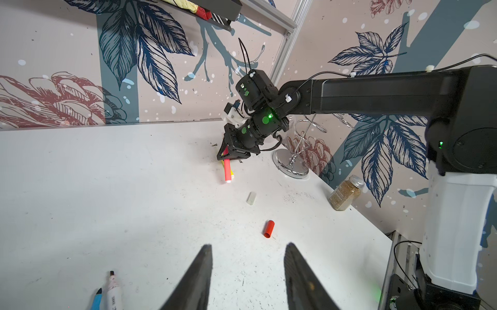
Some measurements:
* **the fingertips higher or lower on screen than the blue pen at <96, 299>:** Higher
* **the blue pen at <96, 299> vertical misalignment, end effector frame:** Down by 174 millimetres
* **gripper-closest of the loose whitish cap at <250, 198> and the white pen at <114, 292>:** The white pen
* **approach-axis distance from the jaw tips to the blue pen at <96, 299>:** 58 millimetres
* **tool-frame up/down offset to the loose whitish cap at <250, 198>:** Down by 229 millimetres
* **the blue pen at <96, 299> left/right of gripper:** Left
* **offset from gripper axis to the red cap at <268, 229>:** Right by 49 millimetres, down by 248 millimetres
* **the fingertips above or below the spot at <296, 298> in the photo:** Above
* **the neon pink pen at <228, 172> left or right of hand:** Left
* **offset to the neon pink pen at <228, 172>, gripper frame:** Left by 52 millimetres, down by 173 millimetres, forward by 338 millimetres
